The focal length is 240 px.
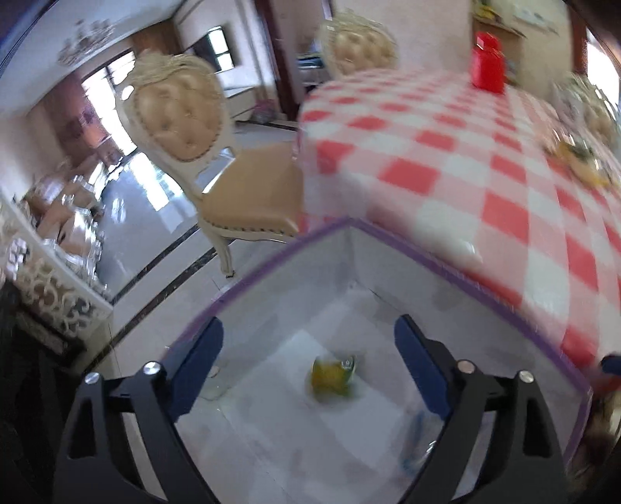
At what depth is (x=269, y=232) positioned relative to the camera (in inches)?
28.38

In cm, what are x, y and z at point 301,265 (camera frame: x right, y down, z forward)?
(-0.7, 1.0, 22.6)

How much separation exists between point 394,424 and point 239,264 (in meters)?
1.14

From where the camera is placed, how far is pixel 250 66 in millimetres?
2194

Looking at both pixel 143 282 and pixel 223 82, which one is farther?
pixel 223 82

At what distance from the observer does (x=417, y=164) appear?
0.795 ft

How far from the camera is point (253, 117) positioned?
8.733 ft

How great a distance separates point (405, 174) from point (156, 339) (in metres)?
1.29

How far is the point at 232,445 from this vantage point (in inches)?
7.64

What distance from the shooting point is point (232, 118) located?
253.5cm

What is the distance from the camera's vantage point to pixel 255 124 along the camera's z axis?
2.69m

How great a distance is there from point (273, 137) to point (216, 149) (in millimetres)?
1583

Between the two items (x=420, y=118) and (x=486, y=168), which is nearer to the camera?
(x=486, y=168)

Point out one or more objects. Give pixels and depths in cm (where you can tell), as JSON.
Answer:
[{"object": "cream padded chair", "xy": [217, 155], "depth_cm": 91.4}, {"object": "red jug", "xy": [487, 64]}, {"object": "yellow-green snack packet", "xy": [333, 377], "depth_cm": 22.4}, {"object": "red-and-white checked cloth", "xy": [485, 163], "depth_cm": 23.2}]

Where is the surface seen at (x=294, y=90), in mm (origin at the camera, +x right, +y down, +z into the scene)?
(-182, -1932, 2313)

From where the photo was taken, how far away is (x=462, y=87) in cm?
51.7

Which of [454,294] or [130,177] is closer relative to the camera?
[454,294]

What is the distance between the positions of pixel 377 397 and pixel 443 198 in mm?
213
